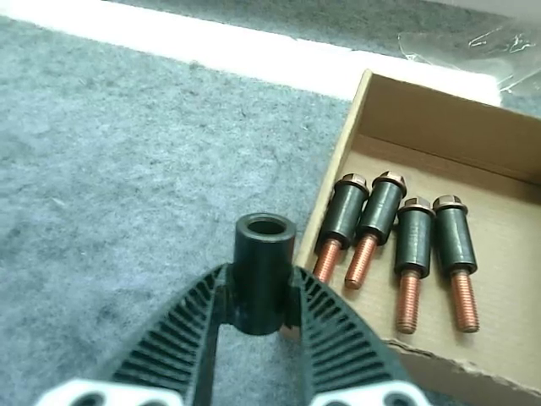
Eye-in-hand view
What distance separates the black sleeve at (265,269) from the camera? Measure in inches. The camera sees the black sleeve at (265,269) at a depth of 4.5 in.
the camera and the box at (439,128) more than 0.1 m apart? Yes
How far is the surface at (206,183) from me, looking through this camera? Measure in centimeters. The camera sees the surface at (206,183) at a depth of 23.3 cm.
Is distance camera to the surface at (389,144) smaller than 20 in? Yes
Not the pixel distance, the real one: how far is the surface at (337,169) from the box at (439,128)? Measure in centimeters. The estimated distance from the box at (439,128) to the surface at (337,169) is 9.9 cm.
